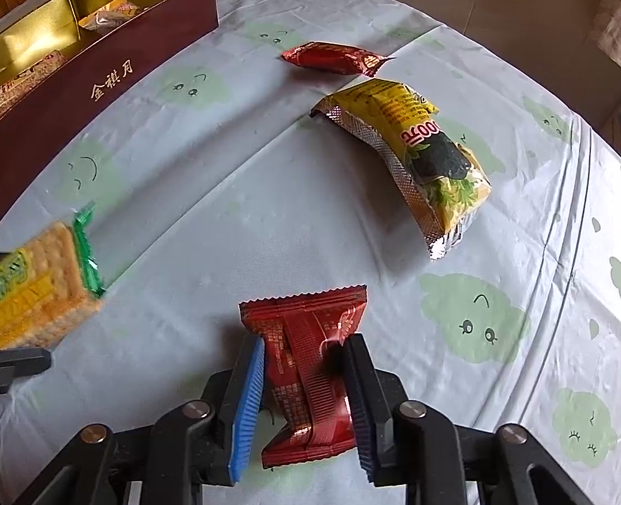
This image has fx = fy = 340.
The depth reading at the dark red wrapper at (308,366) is 11.7 centimeters.
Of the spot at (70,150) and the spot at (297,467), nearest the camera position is the spot at (297,467).
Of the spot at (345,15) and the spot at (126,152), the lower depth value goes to the spot at (126,152).
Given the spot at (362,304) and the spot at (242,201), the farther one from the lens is the spot at (242,201).
